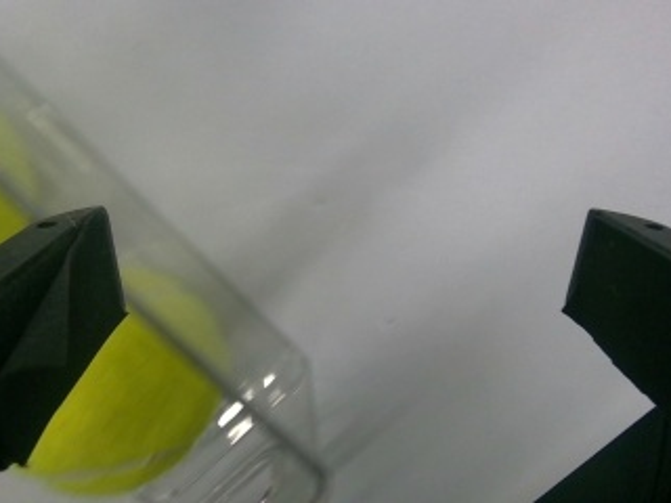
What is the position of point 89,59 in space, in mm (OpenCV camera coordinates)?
(-88, -68, 159)

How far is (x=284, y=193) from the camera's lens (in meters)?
0.174

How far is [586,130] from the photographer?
0.180 meters

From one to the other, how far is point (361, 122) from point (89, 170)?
10.3 cm

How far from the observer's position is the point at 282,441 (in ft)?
0.630

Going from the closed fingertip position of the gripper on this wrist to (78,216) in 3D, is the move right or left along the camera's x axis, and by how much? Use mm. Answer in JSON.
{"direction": "left", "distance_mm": 48}

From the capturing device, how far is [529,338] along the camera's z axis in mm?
194

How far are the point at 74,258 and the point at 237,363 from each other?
119 mm

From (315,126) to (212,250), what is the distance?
0.201 feet

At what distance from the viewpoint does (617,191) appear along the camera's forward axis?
0.610ft

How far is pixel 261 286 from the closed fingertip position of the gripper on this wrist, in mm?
80

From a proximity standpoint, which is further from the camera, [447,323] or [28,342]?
[447,323]

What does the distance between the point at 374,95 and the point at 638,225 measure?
0.111 m

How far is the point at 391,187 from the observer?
17.7 cm

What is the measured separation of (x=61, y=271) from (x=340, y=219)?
11.7 centimetres

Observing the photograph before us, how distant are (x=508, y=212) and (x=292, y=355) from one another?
0.342 ft

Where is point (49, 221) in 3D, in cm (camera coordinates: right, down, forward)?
(-5.0, -0.5, 7.9)

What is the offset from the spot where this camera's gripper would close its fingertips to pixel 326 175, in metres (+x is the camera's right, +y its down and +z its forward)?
(-0.006, -0.025, 0.066)

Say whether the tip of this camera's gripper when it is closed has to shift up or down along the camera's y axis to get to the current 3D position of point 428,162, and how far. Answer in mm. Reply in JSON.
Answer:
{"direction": "up", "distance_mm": 30}

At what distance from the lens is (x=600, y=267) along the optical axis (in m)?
0.087

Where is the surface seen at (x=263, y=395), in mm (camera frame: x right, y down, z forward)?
(-30, 59, 187)

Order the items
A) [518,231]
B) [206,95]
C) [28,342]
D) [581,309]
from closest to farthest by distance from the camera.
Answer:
[28,342] < [581,309] < [206,95] < [518,231]

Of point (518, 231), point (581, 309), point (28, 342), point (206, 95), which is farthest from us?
point (518, 231)

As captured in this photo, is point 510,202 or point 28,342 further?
point 510,202

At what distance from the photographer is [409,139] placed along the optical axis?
17.5 cm

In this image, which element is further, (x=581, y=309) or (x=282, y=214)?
(x=282, y=214)

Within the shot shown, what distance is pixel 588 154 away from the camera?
18.2 centimetres
